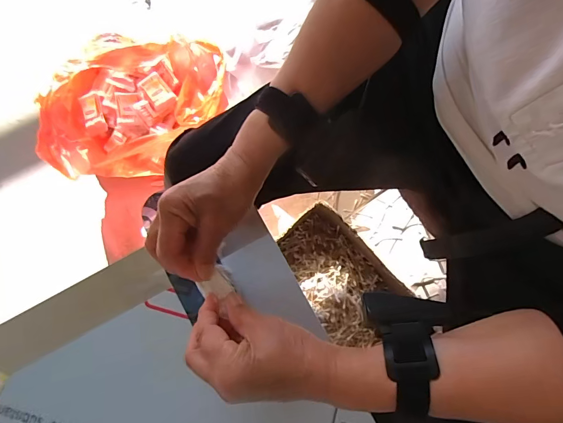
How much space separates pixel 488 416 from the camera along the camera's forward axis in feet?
0.768

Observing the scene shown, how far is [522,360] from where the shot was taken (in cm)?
22.7

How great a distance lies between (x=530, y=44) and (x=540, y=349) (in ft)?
0.607

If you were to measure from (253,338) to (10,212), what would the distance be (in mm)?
886

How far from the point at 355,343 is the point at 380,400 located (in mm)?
555

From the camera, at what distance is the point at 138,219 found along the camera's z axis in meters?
0.851

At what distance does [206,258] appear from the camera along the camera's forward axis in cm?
30.7

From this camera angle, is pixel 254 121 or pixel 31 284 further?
pixel 31 284

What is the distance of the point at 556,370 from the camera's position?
0.216 metres

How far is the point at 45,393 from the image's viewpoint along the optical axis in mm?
376

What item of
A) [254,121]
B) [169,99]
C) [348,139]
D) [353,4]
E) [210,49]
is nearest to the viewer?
[353,4]

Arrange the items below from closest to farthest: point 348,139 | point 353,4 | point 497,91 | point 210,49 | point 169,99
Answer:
1. point 497,91
2. point 353,4
3. point 348,139
4. point 210,49
5. point 169,99

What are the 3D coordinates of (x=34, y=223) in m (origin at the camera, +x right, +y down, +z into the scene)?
(-0.606, 0.029, 0.858)

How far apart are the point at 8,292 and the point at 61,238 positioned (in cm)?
16.1

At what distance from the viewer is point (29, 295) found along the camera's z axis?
0.799 meters

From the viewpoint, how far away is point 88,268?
32.09 inches

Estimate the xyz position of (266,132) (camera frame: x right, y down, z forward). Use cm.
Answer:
(-1.2, -6.5, 28.8)

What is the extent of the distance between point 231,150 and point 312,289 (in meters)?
0.519

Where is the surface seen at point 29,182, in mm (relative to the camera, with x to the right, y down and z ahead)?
(-635, -72, 882)

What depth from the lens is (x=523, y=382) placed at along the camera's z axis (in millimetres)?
221

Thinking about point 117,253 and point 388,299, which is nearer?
point 388,299

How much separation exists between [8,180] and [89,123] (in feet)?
0.978
